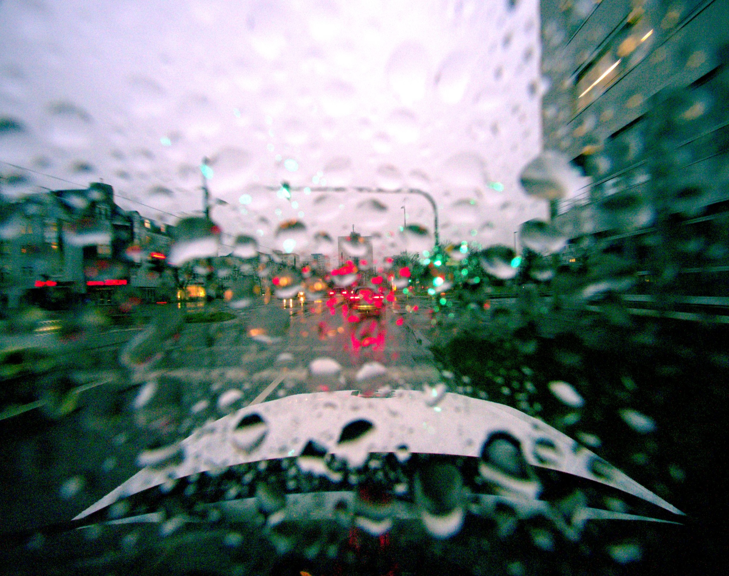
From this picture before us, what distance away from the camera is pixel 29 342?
13.2ft

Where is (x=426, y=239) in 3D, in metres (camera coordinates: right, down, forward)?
(2.26, -1.84, 10.84)

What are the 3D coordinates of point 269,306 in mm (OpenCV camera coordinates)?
(-16603, 3215, 45229)

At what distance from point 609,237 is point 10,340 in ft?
54.2

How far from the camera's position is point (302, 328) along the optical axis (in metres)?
10.6

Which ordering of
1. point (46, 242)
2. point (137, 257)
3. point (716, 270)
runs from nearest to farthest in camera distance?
point (716, 270)
point (46, 242)
point (137, 257)

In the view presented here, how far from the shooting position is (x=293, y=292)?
46.4m

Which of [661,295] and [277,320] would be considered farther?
[277,320]

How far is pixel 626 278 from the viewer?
414 inches

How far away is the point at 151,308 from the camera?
17.6 meters

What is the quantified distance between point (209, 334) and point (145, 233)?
175 ft

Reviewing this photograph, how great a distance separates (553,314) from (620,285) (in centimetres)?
246

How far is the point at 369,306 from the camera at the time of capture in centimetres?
1283

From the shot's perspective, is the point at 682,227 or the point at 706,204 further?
the point at 682,227

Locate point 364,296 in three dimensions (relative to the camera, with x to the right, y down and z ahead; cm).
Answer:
(-22, 48, 1282)

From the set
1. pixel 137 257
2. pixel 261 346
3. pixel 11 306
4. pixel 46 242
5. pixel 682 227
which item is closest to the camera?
pixel 11 306

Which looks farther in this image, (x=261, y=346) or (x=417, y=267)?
(x=417, y=267)

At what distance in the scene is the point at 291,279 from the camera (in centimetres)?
4637

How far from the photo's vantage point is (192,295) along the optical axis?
11.8 metres

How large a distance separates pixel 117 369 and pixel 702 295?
15.0 meters

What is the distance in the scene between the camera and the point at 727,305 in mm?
7420

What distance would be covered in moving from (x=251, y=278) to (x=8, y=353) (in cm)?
6721

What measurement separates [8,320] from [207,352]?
3.30 m
